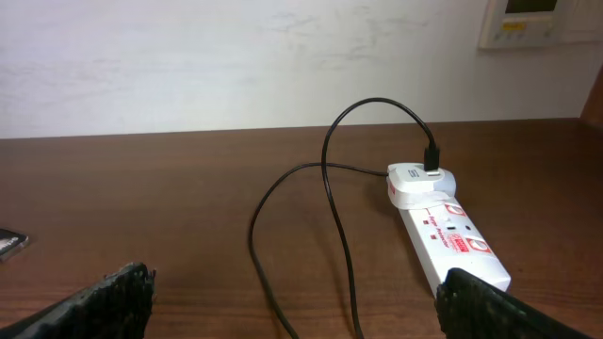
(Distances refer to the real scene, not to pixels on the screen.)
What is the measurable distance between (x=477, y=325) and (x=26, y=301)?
380mm

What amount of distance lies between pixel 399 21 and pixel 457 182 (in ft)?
0.97

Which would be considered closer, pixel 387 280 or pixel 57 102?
pixel 387 280

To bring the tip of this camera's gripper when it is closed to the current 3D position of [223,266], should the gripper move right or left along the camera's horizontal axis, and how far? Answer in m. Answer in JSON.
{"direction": "left", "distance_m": 0.078}

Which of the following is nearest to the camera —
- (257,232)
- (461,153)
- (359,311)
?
(359,311)

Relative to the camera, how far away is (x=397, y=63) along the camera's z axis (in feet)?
1.85

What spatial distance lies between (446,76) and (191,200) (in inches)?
19.83

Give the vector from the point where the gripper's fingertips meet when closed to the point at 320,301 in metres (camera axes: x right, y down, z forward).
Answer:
(0.020, 0.086, 0.182)

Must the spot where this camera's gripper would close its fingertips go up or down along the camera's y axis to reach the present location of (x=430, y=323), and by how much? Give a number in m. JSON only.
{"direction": "down", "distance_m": 0.095}

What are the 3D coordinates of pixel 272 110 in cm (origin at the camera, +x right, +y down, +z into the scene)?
(-5.2, -11.5, 60.7)

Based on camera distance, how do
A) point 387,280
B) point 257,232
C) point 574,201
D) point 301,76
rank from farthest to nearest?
point 301,76 → point 574,201 → point 257,232 → point 387,280

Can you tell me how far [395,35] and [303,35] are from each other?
0.16 metres

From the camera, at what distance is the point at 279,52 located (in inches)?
21.75

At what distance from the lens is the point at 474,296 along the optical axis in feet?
0.26

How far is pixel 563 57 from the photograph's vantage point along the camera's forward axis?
22.05 inches

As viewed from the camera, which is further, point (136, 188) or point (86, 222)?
point (136, 188)

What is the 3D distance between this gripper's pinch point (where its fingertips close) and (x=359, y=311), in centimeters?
20.2

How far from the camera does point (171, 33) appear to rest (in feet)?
1.75

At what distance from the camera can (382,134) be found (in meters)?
0.58

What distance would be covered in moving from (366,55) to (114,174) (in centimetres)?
47.8

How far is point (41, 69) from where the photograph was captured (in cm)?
56.1

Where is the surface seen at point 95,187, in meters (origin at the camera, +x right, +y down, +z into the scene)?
(-0.307, 0.029, 0.459)

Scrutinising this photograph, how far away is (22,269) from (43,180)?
0.22m

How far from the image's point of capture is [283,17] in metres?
0.52

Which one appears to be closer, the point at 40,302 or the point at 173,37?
the point at 40,302

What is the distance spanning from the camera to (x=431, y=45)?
549 mm

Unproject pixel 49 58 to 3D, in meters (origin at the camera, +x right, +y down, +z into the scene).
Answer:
(-0.456, -0.201, 0.553)
